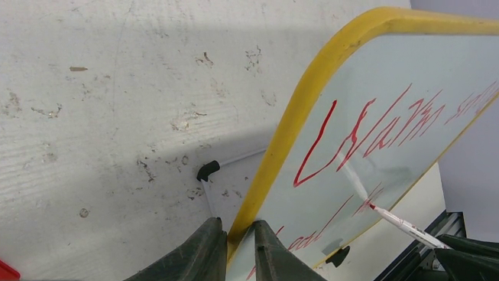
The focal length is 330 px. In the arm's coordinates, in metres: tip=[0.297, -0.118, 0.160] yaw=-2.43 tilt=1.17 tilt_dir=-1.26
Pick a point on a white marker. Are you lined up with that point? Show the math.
White marker: pixel (409, 230)
Spot straight below the gripper: (238, 225)
Gap right in the picture ≈ 0.230 m
Gap up in the picture ≈ -0.001 m
Picture right, in the arm's axes = (cos(yaw), sin(yaw)) = (cos(-2.43), sin(-2.43)) = (-0.757, -0.653)
Picture up, in the arm's axes = (-sin(yaw), cos(yaw)) = (0.653, -0.757)
Move = gap right × picture right + gap up × picture up = 0.230 × (-0.757, -0.653) + (-0.001) × (0.653, -0.757) = (-0.175, -0.149) m
Goal = tip + move = (0.297, -0.118) + (-0.175, -0.149) = (0.122, -0.267) m
Length of the move = √((-0.175)² + (-0.149)²) = 0.230 m
Lined up (within 0.02 m)? 0.230 ≥ 0.02, so no
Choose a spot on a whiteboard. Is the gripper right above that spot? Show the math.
Whiteboard: pixel (376, 118)
Spot straight below the gripper: (238, 225)
Gap right in the picture ≈ 0.045 m
Gap up in the picture ≈ 0.050 m
Picture right, in the arm's axes = (cos(yaw), sin(yaw)) = (cos(-2.43), sin(-2.43)) = (-0.757, -0.653)
Picture up, in the arm's axes = (-sin(yaw), cos(yaw)) = (0.653, -0.757)
Move = gap right × picture right + gap up × picture up = 0.045 × (-0.757, -0.653) + 0.050 × (0.653, -0.757) = (-0.001, -0.067) m
Goal = tip + move = (0.297, -0.118) + (-0.001, -0.067) = (0.296, -0.185) m
Length of the move = √((-0.001)² + (-0.067)²) = 0.067 m
Lined up (within 0.02 m)? 0.067 ≥ 0.02, so no
